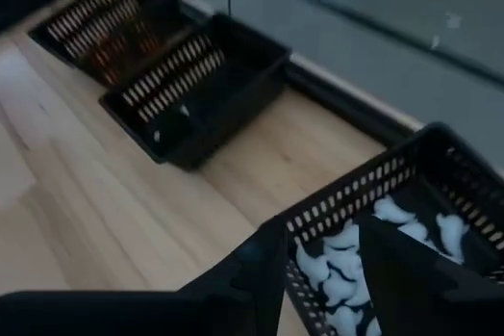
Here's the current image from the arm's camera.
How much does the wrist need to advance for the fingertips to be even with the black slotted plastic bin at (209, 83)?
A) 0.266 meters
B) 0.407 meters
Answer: A
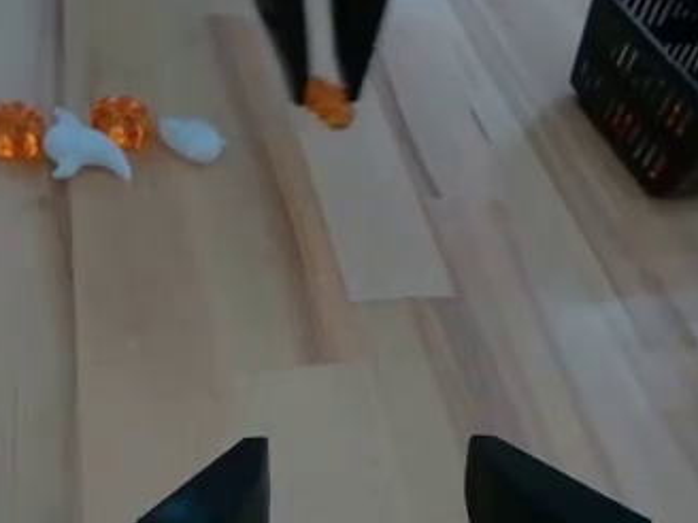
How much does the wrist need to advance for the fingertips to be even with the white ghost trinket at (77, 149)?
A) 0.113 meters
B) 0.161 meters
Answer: B
